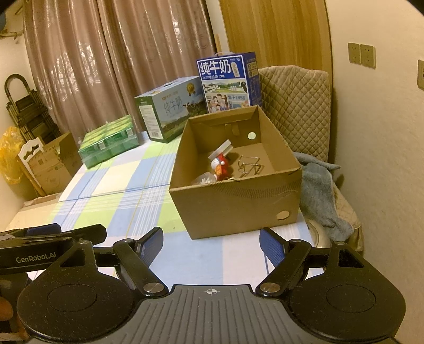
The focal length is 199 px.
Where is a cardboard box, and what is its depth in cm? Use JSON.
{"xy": [233, 204], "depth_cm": 32.3}
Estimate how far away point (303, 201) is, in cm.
74.5
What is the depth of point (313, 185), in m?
0.761
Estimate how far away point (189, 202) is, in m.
0.320
